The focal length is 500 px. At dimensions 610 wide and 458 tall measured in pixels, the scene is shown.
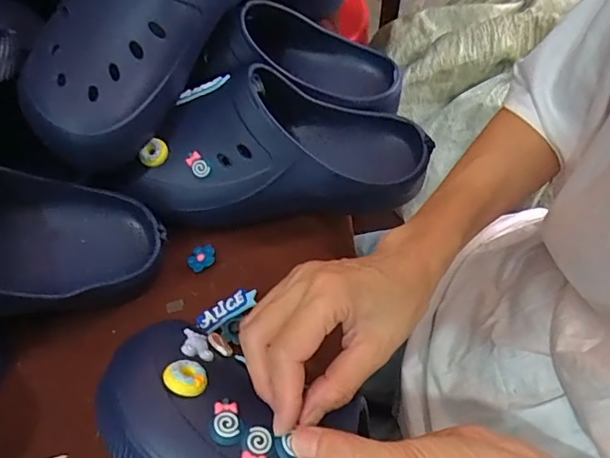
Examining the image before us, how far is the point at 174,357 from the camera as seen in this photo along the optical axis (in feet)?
0.963

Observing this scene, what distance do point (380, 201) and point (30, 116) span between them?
289mm

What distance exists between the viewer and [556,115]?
38.2 centimetres

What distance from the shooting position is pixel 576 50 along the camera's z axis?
350 millimetres

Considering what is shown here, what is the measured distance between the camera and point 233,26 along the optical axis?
0.462m

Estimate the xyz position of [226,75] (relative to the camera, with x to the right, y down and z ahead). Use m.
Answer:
(-0.065, -0.128, 0.433)

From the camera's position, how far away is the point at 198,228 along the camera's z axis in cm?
45.1

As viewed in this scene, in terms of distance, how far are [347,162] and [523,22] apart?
1.715ft

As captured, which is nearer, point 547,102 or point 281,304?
point 281,304

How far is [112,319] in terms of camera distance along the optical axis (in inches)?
16.56

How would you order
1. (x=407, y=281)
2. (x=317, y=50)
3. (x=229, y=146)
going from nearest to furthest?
(x=407, y=281), (x=229, y=146), (x=317, y=50)

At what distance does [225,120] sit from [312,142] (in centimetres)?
9.3

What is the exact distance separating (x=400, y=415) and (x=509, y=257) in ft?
0.589

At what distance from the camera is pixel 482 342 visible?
0.417 meters

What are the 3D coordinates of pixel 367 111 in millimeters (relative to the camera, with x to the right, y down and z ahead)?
(59, -109, 474)

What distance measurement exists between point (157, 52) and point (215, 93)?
61mm

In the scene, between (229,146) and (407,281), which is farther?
(229,146)

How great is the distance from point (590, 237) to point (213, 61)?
13.61 inches

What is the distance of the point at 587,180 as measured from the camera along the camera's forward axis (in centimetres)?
33.4

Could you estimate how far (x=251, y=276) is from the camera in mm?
445

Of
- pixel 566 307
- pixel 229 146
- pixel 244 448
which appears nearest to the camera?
pixel 244 448

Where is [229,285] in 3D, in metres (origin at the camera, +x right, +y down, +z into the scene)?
(-0.065, 0.050, 0.439)

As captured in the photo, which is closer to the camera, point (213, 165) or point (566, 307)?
point (566, 307)
